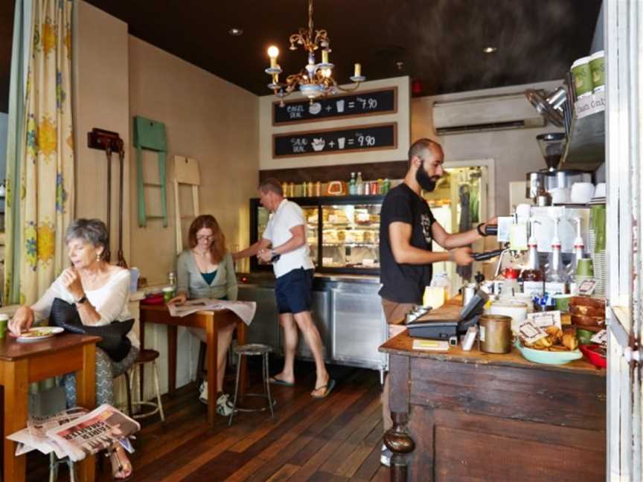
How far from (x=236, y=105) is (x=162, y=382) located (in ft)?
9.32

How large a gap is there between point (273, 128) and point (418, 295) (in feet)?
10.8

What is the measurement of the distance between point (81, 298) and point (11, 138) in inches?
44.4

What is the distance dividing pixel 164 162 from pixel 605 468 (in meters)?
3.66

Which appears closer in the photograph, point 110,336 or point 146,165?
point 110,336

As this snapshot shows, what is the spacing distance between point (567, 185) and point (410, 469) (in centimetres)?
217

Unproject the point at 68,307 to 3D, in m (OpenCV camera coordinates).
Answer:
(-1.34, 0.35, 2.57)

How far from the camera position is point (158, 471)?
254 centimetres

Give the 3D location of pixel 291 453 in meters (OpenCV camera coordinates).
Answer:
(-0.17, 1.21, 2.78)

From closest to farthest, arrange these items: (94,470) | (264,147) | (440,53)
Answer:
(94,470), (440,53), (264,147)

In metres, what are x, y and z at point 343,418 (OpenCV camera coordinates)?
(0.15, 1.20, 3.30)

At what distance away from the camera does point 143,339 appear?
354 cm

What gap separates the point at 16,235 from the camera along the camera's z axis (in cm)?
288

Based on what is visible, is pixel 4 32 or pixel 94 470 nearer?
pixel 94 470

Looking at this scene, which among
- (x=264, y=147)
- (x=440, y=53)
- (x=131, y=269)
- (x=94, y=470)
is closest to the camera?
(x=94, y=470)

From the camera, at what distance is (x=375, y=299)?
426 centimetres

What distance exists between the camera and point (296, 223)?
394 centimetres

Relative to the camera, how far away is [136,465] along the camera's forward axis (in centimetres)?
262

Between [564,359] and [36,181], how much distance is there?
9.56 feet

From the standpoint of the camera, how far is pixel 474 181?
6.54 metres

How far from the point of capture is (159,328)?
371 cm

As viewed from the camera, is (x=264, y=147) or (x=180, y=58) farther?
(x=264, y=147)

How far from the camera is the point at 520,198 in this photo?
4.55 metres
